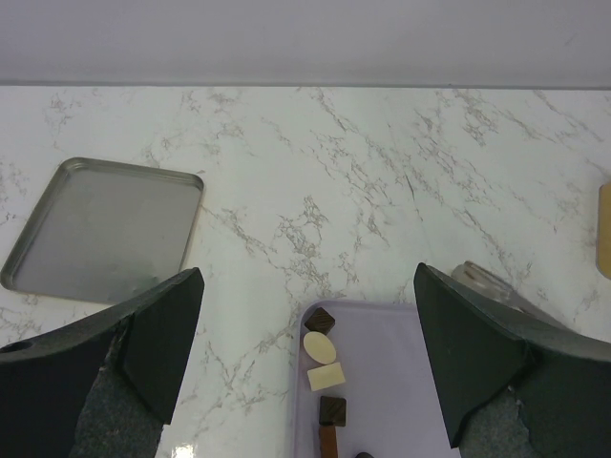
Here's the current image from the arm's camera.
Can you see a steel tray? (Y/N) Y.
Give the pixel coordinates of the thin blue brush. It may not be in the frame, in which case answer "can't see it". can't see it
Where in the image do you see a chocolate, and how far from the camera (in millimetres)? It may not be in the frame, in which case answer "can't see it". (326, 376), 383 millimeters
